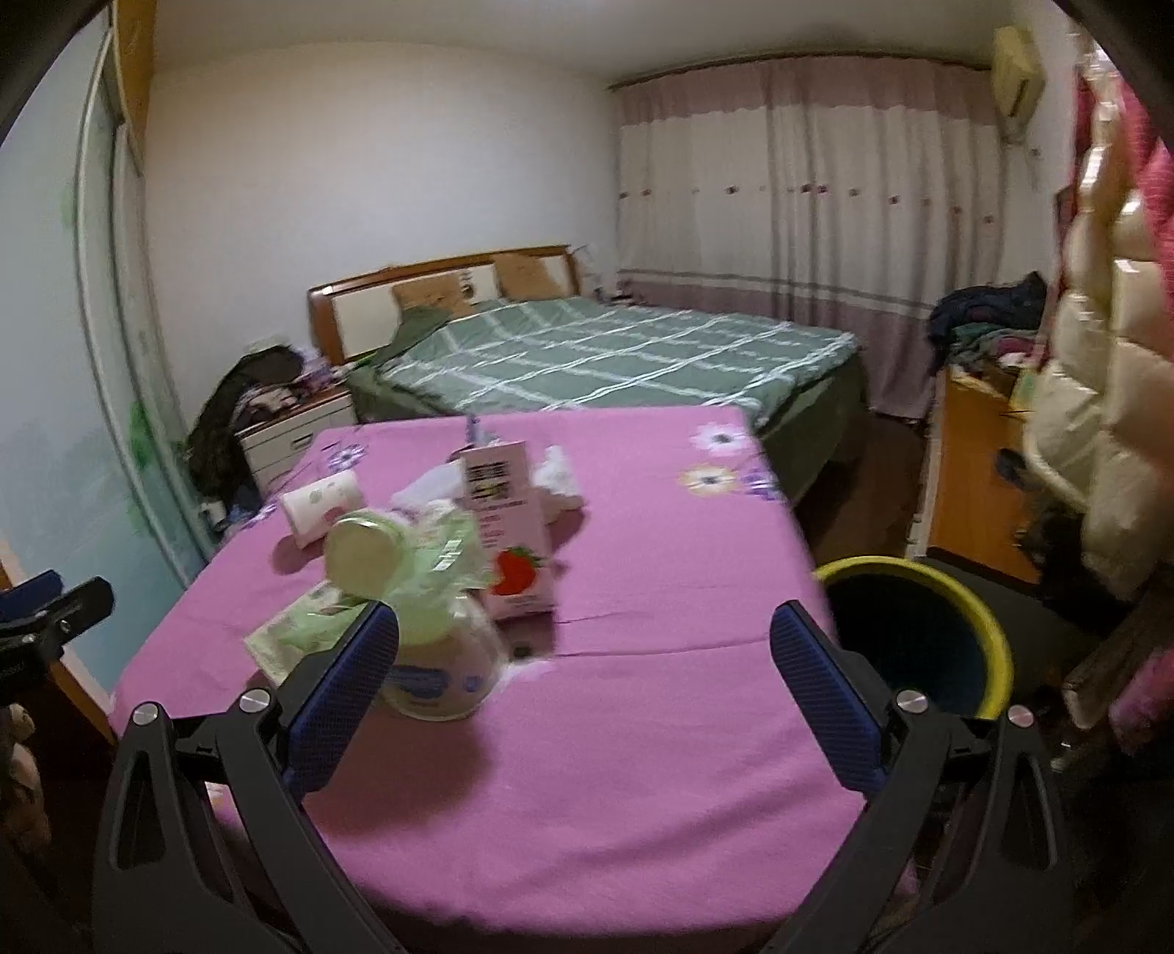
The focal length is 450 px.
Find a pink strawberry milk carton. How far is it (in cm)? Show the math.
Position in the image: (499, 494)
Opposite edges: (490, 445), (526, 613)
Span in the image = √((526 − 490)² + (613 − 445)²) = 172 px
Physical span ≈ 12.4 cm
Depth = focal length × physical span / span in the image = 450 × 12.4 / 172 = 32.4 cm
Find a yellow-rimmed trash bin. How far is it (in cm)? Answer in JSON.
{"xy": [923, 630], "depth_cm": 37.2}
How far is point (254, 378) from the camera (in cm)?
167.5
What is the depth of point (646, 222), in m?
3.274
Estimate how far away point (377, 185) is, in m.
2.059
